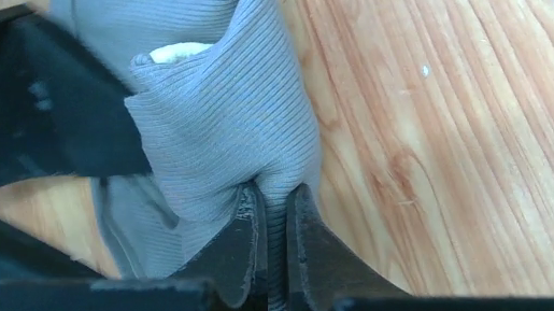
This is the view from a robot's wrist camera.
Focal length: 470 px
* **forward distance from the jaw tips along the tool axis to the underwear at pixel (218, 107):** 0.6 cm
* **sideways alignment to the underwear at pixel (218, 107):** 1.7 cm left
